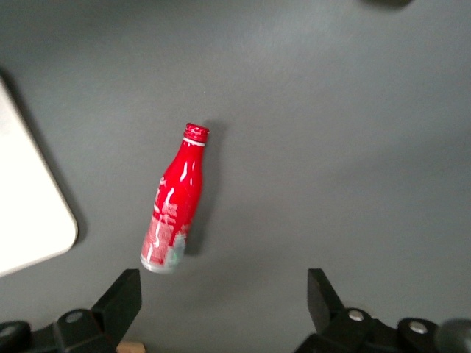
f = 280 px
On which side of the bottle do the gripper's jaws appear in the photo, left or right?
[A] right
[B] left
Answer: [A]
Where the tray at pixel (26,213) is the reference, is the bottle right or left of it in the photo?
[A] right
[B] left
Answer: [A]
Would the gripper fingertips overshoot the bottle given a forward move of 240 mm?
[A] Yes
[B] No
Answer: [A]
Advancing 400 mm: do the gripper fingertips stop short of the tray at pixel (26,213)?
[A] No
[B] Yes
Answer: [A]
